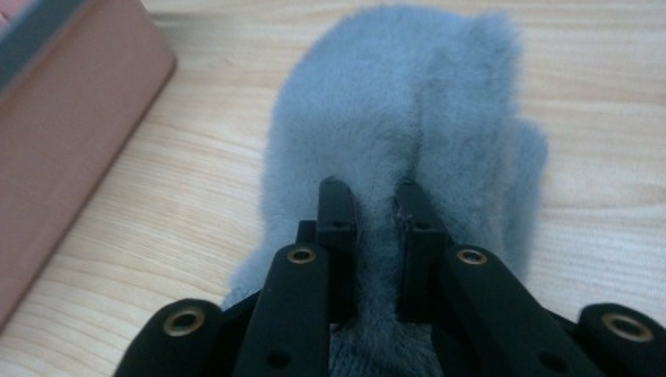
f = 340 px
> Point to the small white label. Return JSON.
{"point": null}
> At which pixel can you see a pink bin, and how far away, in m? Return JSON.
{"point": [71, 110], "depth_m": 0.194}
